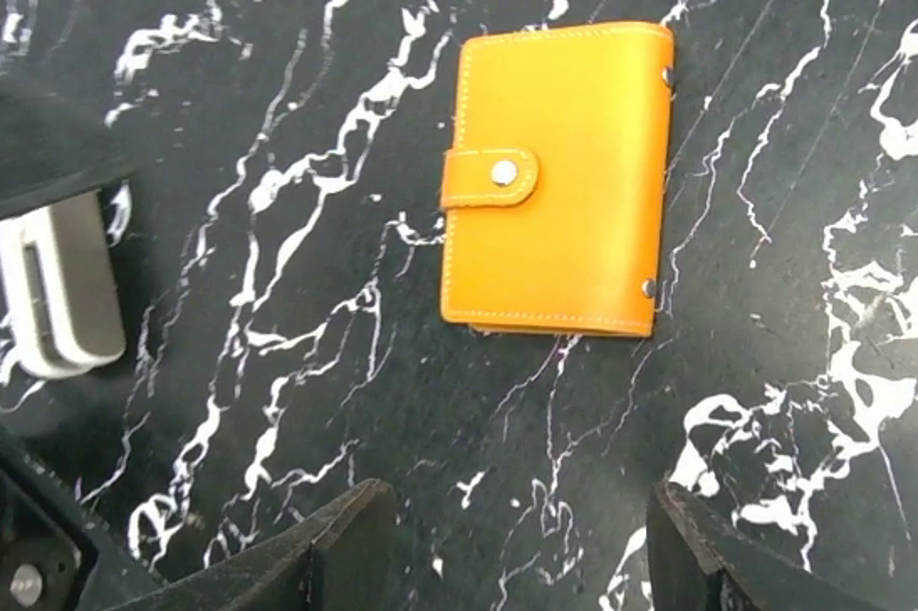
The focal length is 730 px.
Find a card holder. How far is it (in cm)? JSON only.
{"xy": [554, 160], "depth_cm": 25.2}
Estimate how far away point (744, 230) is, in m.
0.248
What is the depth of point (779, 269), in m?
0.244
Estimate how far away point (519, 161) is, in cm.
25.2
